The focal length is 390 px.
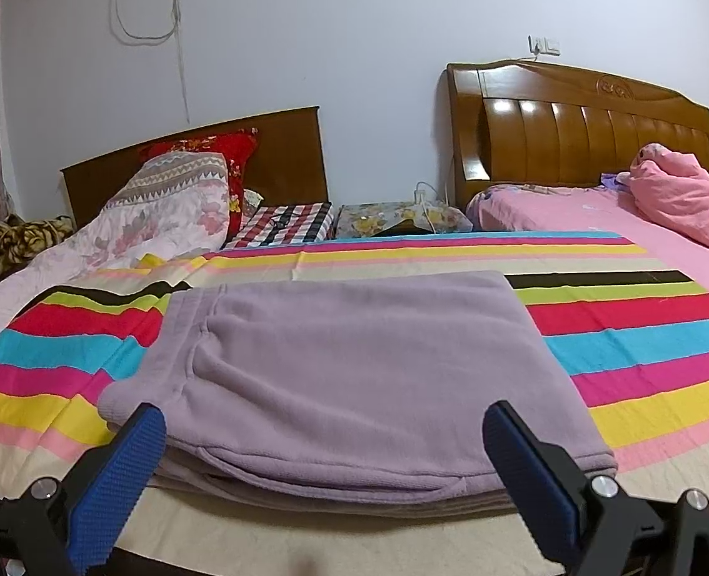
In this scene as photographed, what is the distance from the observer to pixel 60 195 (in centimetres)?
170.4

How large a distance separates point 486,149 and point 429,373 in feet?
5.170

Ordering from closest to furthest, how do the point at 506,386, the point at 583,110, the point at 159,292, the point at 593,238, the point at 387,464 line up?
the point at 387,464, the point at 506,386, the point at 159,292, the point at 593,238, the point at 583,110

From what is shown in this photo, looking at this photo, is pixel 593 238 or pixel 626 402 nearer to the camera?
pixel 626 402

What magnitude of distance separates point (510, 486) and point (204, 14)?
2.045m

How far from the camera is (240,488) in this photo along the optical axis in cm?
18.5

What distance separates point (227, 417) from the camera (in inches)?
8.29

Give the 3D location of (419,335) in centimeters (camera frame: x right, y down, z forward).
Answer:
(4.8, 3.5, 28.0)

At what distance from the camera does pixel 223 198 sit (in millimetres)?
1324

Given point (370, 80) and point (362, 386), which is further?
point (370, 80)

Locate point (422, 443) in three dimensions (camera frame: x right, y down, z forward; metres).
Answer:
(0.039, 0.084, 0.198)

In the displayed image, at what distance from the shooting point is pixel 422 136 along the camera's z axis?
168.9 centimetres

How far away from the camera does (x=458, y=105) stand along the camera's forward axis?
1533 mm

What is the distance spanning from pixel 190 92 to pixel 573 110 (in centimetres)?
181.8

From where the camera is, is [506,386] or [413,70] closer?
[506,386]

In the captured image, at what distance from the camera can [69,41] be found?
1.353 m

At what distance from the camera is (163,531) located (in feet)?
0.585

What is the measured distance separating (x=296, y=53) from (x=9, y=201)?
6.034ft

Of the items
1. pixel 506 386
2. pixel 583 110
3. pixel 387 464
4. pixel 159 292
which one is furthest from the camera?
pixel 583 110

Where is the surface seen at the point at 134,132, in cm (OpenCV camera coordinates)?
(-109.7, -80.5, 162.3)

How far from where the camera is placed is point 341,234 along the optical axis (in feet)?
4.804

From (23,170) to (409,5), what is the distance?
7.584ft

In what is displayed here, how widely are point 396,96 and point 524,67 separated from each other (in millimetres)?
647
